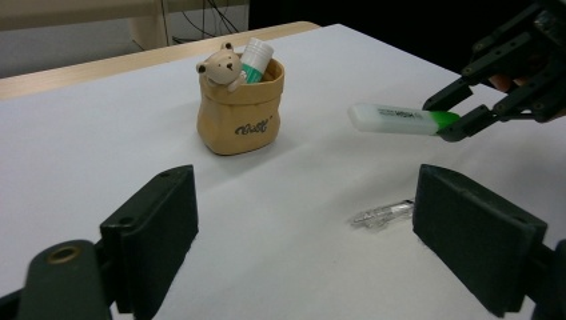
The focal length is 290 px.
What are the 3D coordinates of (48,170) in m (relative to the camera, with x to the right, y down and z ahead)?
(-0.203, 0.008, 0.249)

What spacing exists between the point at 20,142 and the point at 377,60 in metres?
0.508

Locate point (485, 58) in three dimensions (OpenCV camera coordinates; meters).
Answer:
(0.168, -0.085, 0.239)

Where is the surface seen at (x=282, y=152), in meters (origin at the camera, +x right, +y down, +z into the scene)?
(-0.001, -0.008, 0.302)

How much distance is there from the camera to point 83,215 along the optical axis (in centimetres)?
22.1

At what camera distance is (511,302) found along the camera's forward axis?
6.7 cm

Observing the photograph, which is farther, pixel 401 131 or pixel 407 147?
pixel 407 147

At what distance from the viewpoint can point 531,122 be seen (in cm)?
41.3

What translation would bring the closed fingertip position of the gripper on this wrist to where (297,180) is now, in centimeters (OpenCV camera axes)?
(0.4, 1.2, 16.1)

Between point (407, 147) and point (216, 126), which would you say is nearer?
point (216, 126)

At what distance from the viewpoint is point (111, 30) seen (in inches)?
83.18

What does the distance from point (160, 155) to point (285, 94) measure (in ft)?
0.609

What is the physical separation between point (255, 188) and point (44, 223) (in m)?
0.160

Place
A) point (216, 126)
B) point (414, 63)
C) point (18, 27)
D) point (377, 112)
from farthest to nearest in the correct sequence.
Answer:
point (18, 27), point (414, 63), point (216, 126), point (377, 112)

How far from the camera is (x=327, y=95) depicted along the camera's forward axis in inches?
15.85

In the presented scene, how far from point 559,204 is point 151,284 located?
38.4 centimetres

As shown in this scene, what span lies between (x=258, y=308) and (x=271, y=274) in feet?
0.082

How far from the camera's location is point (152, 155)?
0.907 feet

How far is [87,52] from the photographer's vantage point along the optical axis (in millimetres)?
1830

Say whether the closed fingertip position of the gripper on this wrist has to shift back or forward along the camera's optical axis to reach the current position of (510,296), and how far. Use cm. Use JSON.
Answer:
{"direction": "back", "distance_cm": 4.7}

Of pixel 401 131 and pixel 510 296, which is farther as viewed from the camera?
pixel 401 131

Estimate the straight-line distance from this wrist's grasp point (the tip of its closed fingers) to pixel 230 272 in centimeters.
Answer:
12.2

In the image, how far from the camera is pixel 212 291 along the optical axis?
191 mm

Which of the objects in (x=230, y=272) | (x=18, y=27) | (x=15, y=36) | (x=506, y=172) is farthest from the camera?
(x=15, y=36)

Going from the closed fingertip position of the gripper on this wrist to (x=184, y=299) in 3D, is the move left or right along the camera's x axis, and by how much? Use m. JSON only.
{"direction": "left", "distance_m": 0.072}

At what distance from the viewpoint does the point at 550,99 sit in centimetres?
20.2

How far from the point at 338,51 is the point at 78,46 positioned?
6.714ft
